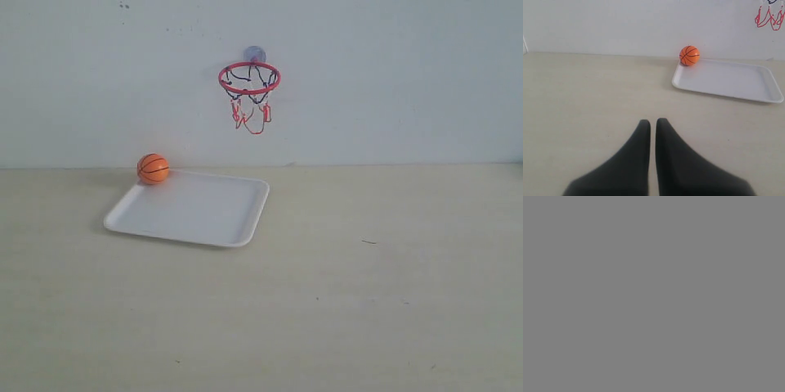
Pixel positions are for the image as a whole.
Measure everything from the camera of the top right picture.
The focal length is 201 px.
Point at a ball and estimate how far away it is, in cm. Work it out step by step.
Pixel: (689, 55)
Opposite edges: (679, 56), (699, 56)
Apparent span = 699 − 679 = 20 px
True span ≈ 5.9 cm
Distance = focal length × true span ÷ apparent span = 201 × 5.9 ÷ 20 = 59.3 cm
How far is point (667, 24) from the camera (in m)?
0.61
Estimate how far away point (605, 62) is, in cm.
63.8
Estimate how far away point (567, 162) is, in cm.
32.5
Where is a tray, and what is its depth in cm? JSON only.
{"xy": [728, 79], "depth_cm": 55.5}
